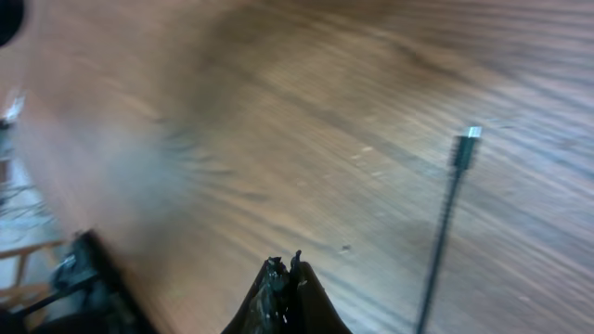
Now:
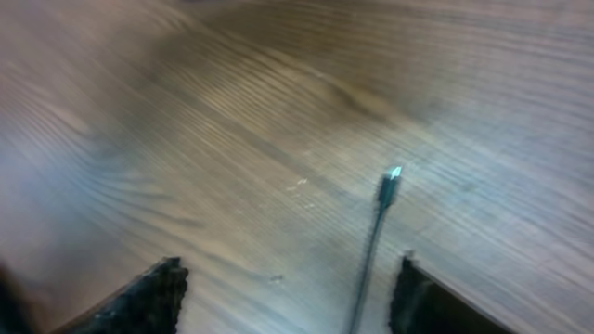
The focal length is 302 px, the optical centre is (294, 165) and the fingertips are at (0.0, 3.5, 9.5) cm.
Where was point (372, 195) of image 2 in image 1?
[446, 160]
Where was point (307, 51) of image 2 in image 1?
[367, 9]
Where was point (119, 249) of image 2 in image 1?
[194, 224]
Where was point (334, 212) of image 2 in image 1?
[404, 179]
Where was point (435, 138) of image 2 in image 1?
[521, 91]
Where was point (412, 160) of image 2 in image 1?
[492, 119]
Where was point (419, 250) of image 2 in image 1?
[503, 219]
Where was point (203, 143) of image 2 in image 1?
[263, 118]
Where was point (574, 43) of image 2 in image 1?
out of view
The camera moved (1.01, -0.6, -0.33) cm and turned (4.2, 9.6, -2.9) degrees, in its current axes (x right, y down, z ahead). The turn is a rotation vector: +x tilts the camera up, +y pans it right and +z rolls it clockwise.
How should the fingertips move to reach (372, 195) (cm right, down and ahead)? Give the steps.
Match in image 1: (446, 160)
Lens distortion: small
With the camera's turn undone = (446, 160) rotated by (-4.2, -9.6, 2.9) degrees = (387, 188)
Shift in x = 387 - 372 = 15 px
Pixels from centre = 387 - 294 = 93 px
Depth = (focal length * move right - pixels from centre * move ahead) / shift = (302 * 1.01 - 93 * (-0.33)) / 15 = (305.02 - (-30.69)) / 15 = 335.71 / 15 = 22.4 cm
Right of the camera = (x - centre x) * depth / focal length = (372 - 294) * 22.4 / 302 = 5.8 cm
Down from the camera = (y - centre y) * depth / focal length = (195 - 165) * 22.4 / 302 = 2.2 cm
Offset = (right, down, depth) - fingertips = (5.8, 2.2, 22.4) - (0.0, 3.5, 9.5) = (5.8, -1.3, 12.9) cm
If I closed now, would that point be between the fingertips? no
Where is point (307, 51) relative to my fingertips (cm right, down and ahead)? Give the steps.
Match in image 1: (367, 9)
Lens distortion: small, but the shift is too small to rely on once the turn is undone
Depth by eye: about 25.7 cm
Right of the camera = (x - centre x) * depth / focal length = (307 - 294) * 25.7 / 302 = 1.1 cm
Down from the camera = (y - centre y) * depth / focal length = (51 - 165) * 25.7 / 302 = -9.7 cm
Offset = (right, down, depth) - fingertips = (1.1, -9.7, 25.7) - (0.0, 3.5, 9.5) = (1.1, -13.2, 16.2) cm
If I closed now, would that point be between the fingertips? no
